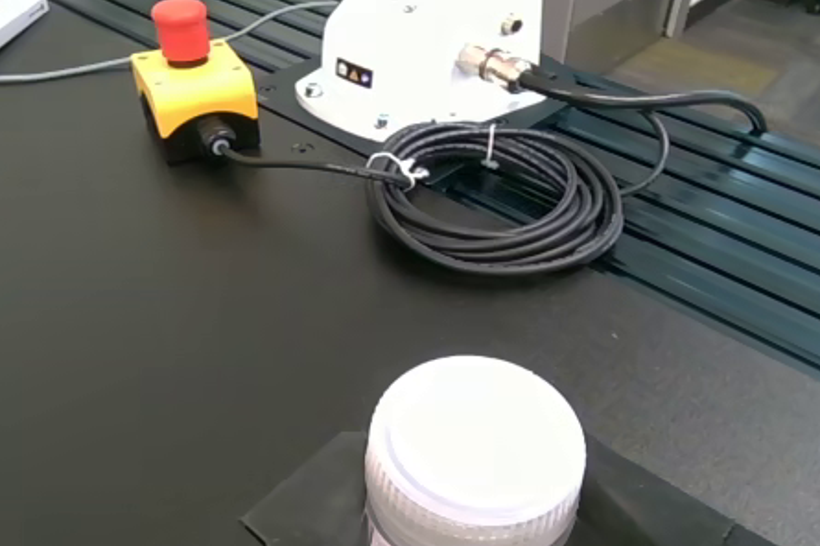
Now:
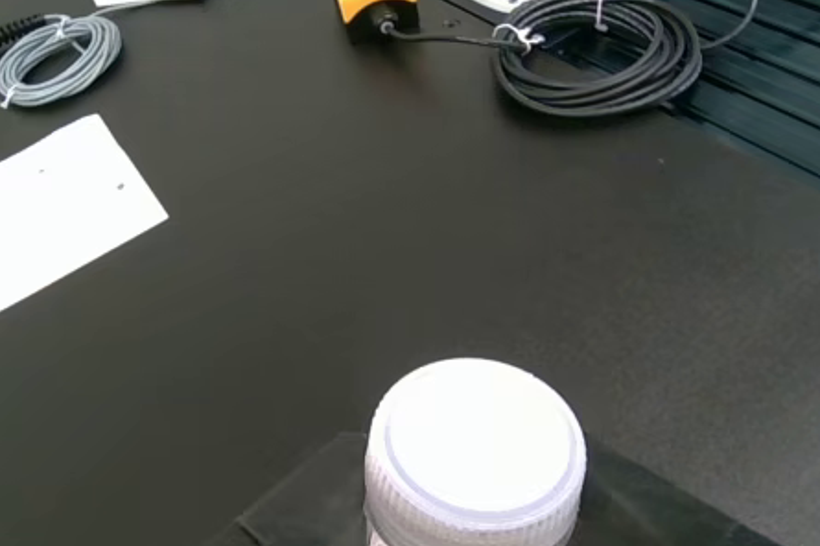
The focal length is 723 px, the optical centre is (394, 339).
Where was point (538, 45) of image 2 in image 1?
[422, 180]
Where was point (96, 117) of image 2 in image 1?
out of view
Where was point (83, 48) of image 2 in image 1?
out of view
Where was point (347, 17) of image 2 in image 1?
[164, 130]
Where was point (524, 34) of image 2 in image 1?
[407, 166]
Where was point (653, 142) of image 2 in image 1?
[595, 310]
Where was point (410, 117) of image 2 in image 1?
[262, 266]
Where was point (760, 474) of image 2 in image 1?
out of view
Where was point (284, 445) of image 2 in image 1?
out of view
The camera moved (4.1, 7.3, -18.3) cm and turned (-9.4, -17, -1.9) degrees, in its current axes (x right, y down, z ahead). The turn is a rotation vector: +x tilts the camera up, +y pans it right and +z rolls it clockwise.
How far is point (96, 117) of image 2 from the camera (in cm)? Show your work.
Same point in image 1: out of view, so can't triangulate
Estimated depth ≈ 73.0 cm
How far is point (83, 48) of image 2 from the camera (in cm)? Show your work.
Same point in image 1: out of view, so can't triangulate
Estimated depth ≈ 82.0 cm
